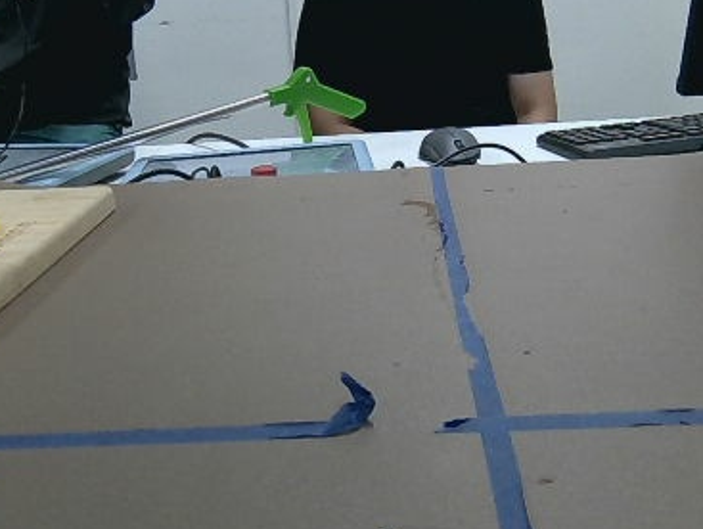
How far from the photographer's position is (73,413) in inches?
13.69

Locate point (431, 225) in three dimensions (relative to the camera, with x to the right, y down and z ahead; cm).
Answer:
(5.0, -2.5, 55.6)

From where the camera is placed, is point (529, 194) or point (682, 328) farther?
point (529, 194)

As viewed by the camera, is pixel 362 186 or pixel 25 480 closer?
pixel 25 480

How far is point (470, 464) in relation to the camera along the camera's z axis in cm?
29.7

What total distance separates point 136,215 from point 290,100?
2.149 feet

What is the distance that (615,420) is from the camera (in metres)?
0.319

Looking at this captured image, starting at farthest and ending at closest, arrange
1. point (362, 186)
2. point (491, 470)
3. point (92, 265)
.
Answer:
point (362, 186), point (92, 265), point (491, 470)

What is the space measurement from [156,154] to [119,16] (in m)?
0.654

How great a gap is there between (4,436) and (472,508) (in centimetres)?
17.8

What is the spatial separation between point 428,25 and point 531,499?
1457mm

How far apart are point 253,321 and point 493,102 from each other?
133.0cm

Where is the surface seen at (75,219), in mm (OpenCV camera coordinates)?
(-173, -28, 556)

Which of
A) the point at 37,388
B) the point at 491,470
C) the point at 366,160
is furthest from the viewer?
the point at 366,160

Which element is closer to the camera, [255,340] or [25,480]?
[25,480]

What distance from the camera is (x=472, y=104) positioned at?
166.9cm

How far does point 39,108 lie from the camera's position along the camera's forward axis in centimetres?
166.7

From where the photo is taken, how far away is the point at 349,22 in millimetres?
1647

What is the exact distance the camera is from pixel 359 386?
32.8 cm

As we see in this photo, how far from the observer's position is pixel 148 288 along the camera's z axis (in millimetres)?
474

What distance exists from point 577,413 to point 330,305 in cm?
14.9

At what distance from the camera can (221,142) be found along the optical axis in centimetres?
129.2

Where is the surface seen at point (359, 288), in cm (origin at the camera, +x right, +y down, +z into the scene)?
(0.4, 1.2, 45.8)
